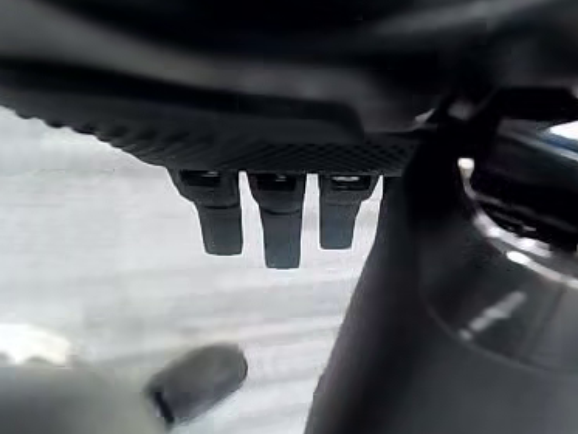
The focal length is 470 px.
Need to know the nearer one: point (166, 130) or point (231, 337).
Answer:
point (166, 130)
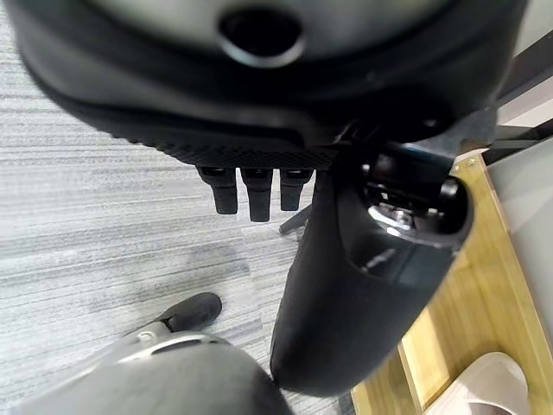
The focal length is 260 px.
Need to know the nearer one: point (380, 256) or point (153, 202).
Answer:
point (380, 256)
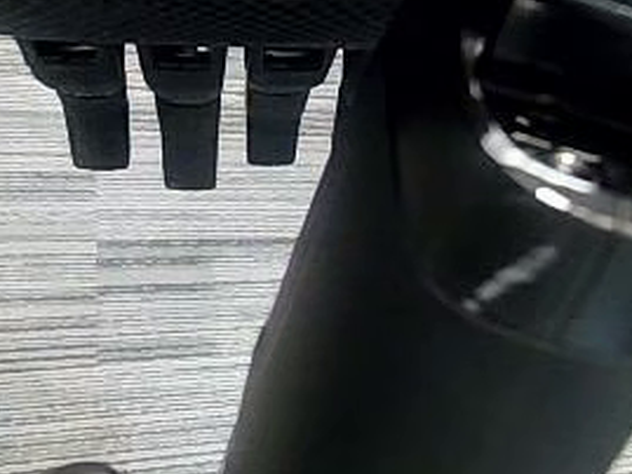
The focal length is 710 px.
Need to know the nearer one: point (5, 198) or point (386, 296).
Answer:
point (386, 296)
